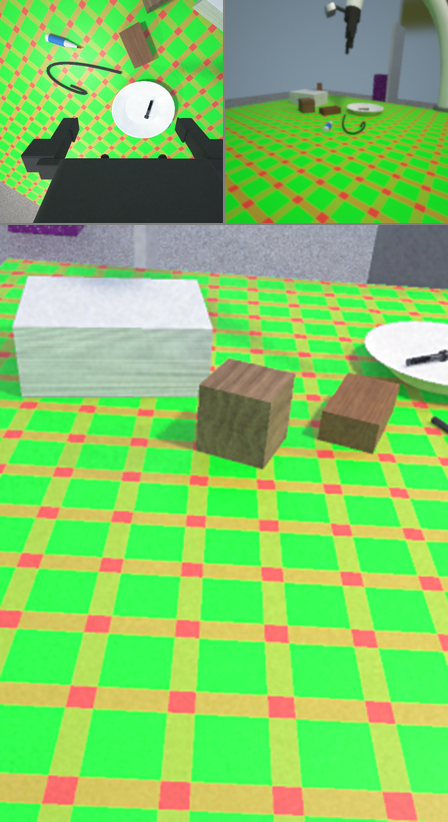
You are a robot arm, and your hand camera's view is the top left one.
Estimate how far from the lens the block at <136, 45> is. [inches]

12.6 in.

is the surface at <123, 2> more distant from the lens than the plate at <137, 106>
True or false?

False.

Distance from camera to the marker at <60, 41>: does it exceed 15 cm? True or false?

True.

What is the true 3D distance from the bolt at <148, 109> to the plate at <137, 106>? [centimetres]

3.1 cm.

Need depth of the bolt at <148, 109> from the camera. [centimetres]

38.9 cm.

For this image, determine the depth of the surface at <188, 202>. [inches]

2.4 in.

